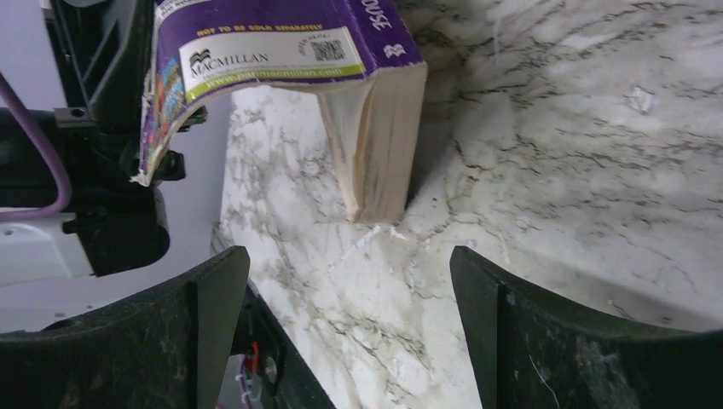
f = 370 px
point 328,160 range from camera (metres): 0.342
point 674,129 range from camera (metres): 0.130
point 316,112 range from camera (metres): 0.364
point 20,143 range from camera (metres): 0.246
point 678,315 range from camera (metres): 0.129
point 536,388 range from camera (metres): 0.077
